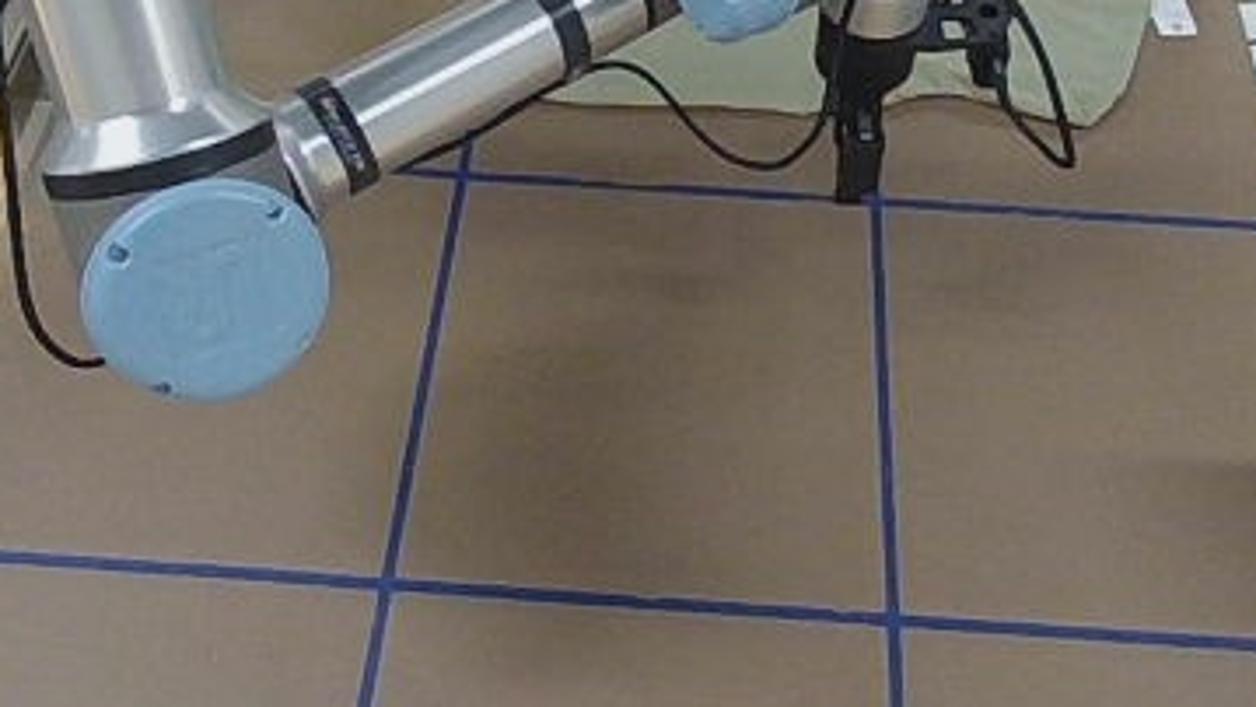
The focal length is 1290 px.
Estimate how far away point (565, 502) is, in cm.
106.0
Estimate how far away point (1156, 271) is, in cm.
119.0
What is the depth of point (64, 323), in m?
1.153
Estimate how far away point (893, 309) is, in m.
1.166
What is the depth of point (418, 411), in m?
1.107
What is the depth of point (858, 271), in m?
1.190
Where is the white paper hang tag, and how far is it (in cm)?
(1170, 5), 138.7 cm
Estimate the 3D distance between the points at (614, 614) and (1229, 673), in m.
0.469
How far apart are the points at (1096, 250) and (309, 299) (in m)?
0.810
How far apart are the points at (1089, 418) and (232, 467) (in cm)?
72.4
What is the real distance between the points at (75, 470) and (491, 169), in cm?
45.4
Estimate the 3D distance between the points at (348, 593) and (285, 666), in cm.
7.0
